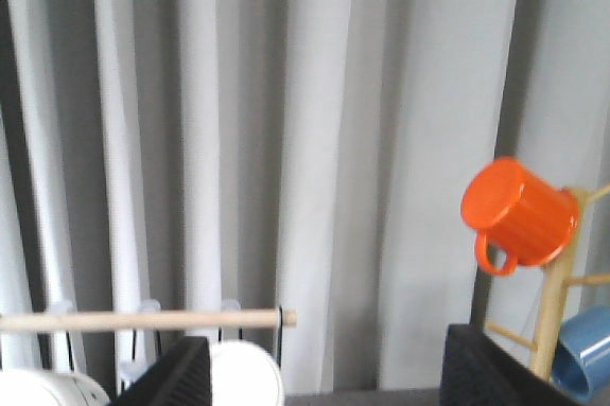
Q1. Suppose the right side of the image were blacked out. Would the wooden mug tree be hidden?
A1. yes

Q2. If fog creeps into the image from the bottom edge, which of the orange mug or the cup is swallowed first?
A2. the cup

